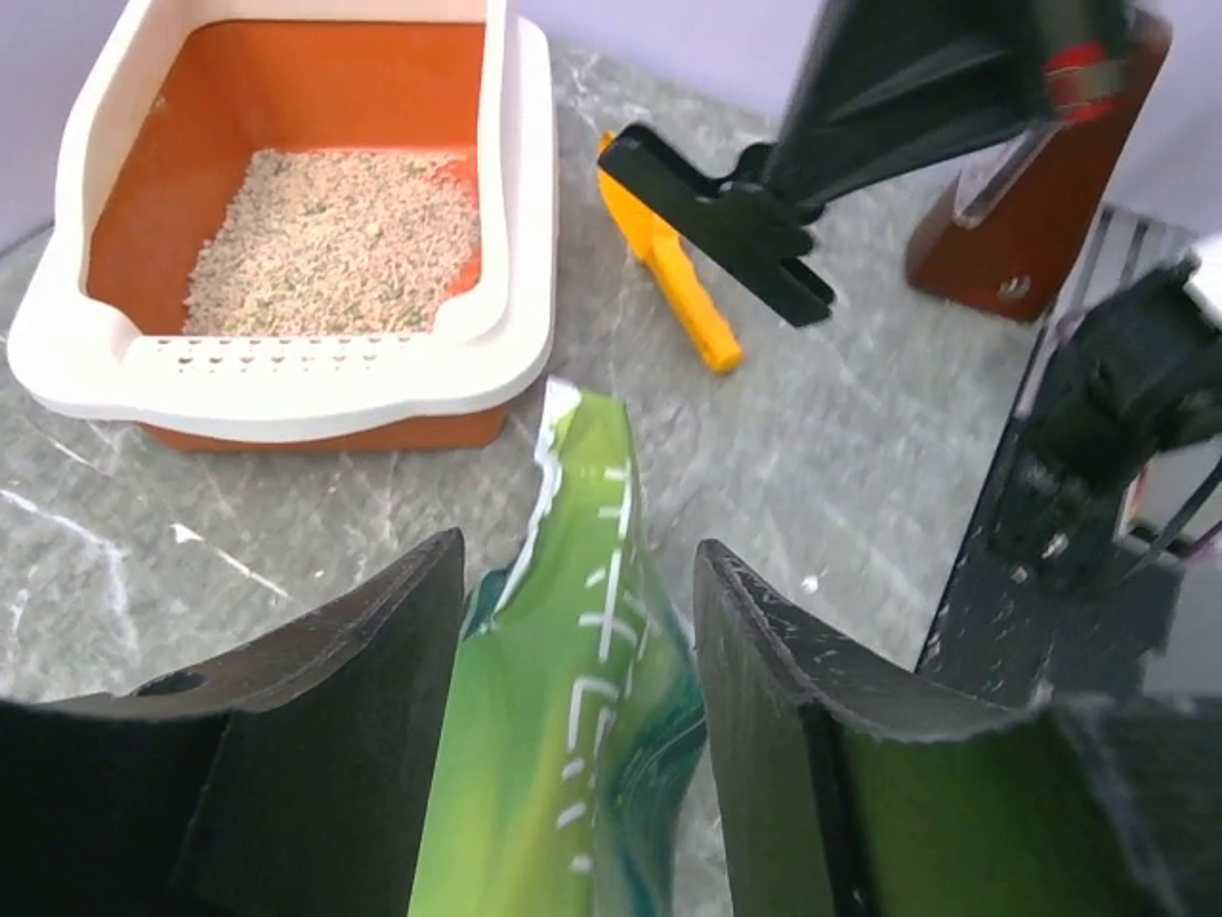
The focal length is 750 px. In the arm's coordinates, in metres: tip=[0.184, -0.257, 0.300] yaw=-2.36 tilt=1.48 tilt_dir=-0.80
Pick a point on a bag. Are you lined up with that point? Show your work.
Bag: pixel (575, 726)
Where the gripper would land if it went straight down: (570, 694)
Gap right in the picture ≈ 0.002 m
Gap up in the picture ≈ -0.011 m
Picture right, in the arm's axes = (cos(yaw), sin(yaw)) = (cos(-2.36), sin(-2.36)) = (-0.710, -0.704)
Picture up, in the arm's axes = (-sin(yaw), cos(yaw)) = (0.704, -0.710)
Move = gap right * picture right + gap up * picture up = 0.002 * (-0.710, -0.704) + (-0.011) * (0.704, -0.710) = (-0.009, 0.006) m
Target = tip + move = (0.184, -0.257) + (-0.009, 0.006) = (0.175, -0.251) m
Length of the move = sqrt((-0.009)^2 + 0.006^2) = 0.011 m
Lined up (within 0.02 m)? 0.011 < 0.02, so yes
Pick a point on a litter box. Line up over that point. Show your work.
Litter box: pixel (287, 358)
Where the gripper would land if it went straight down: (570, 694)
Gap right in the picture ≈ -0.156 m
Gap up in the picture ≈ 0.197 m
Picture right, in the arm's axes = (cos(yaw), sin(yaw)) = (cos(-2.36), sin(-2.36)) = (-0.710, -0.704)
Picture up, in the arm's axes = (-sin(yaw), cos(yaw)) = (0.704, -0.710)
Move = gap right * picture right + gap up * picture up = -0.156 * (-0.710, -0.704) + 0.197 * (0.704, -0.710) = (0.249, -0.030) m
Target = tip + move = (0.184, -0.257) + (0.249, -0.030) = (0.433, -0.287) m
Length of the move = sqrt(0.249^2 + (-0.030)^2) = 0.251 m
Lined up before the move (within 0.02 m)? 0.251 >= 0.02, so no
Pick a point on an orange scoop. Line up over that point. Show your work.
Orange scoop: pixel (667, 276)
Where the gripper would land if it went straight down: (570, 694)
Gap right in the picture ≈ 0.061 m
Gap up in the picture ≈ 0.355 m
Picture right, in the arm's axes = (cos(yaw), sin(yaw)) = (cos(-2.36), sin(-2.36)) = (-0.710, -0.704)
Picture up, in the arm's axes = (-sin(yaw), cos(yaw)) = (0.704, -0.710)
Move = gap right * picture right + gap up * picture up = 0.061 * (-0.710, -0.704) + 0.355 * (0.704, -0.710) = (0.207, -0.295) m
Target = tip + move = (0.184, -0.257) + (0.207, -0.295) = (0.391, -0.552) m
Length of the move = sqrt(0.207^2 + (-0.295)^2) = 0.360 m
Lined up before the move (within 0.02 m)? 0.360 >= 0.02, so no
